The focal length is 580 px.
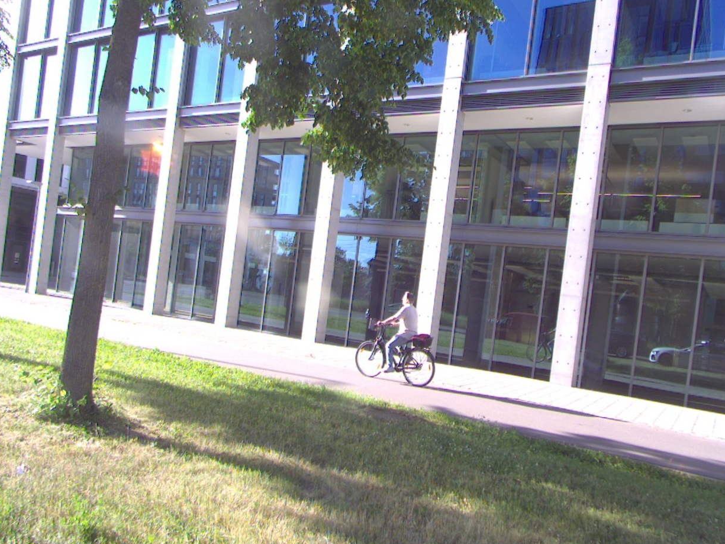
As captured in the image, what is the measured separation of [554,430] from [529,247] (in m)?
8.48

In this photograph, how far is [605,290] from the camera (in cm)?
1636

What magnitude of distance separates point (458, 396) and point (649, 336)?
6.64 meters

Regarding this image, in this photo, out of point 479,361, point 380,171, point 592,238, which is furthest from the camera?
point 479,361

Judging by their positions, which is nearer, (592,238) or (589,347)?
(592,238)

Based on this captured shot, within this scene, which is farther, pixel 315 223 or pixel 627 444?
pixel 315 223

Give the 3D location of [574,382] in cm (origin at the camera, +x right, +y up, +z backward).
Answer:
(495, -248, -1335)

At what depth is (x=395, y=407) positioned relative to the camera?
28.2 feet

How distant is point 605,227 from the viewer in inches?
649

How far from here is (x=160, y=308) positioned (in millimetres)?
21678

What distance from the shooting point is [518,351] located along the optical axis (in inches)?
1030

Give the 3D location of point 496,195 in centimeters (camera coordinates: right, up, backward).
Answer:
(424, 232, -1844)

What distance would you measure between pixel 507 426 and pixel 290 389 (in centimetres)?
347

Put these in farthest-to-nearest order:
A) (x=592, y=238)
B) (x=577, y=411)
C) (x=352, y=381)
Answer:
(x=592, y=238) > (x=352, y=381) > (x=577, y=411)

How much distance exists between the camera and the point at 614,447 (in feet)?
25.0

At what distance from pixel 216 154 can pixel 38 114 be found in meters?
9.14

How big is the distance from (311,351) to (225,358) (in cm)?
316

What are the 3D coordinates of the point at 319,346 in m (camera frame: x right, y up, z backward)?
(-1.20, -2.04, -16.60)

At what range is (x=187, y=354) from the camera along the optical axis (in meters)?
12.4

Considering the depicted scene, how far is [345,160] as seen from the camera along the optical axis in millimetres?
6692

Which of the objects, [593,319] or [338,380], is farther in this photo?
[593,319]

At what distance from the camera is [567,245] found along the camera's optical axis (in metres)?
13.5

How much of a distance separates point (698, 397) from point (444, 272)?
293 inches
